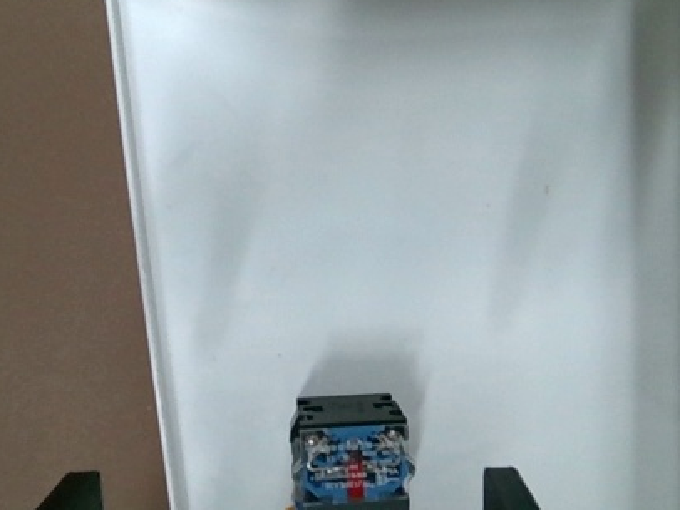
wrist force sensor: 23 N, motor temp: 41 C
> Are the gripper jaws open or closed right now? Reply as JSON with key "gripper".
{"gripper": "open"}
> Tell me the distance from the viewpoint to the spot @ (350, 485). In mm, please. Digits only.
196
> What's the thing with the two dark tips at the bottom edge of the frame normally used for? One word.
Grasping
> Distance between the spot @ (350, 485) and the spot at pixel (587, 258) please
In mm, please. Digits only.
110
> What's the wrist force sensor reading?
The wrist force sensor reads 23 N.
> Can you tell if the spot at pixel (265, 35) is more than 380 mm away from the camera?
No.
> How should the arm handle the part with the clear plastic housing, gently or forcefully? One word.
Gently
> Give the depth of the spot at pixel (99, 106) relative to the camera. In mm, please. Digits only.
275
